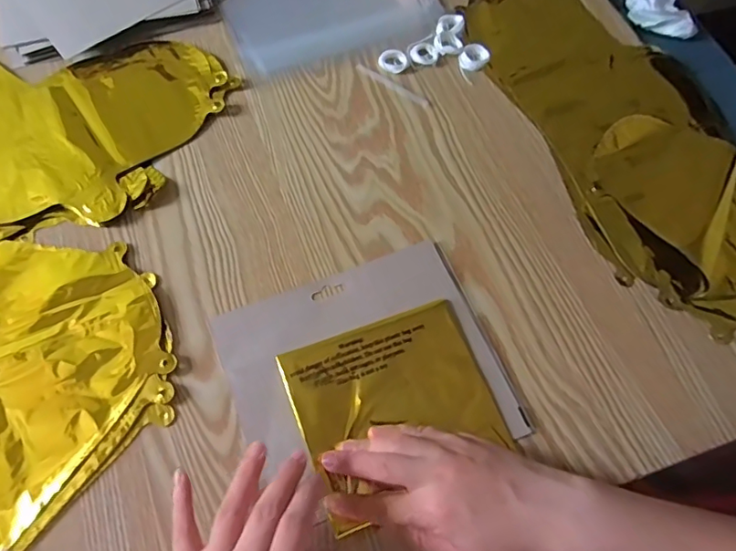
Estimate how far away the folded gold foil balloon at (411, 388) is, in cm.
37.8
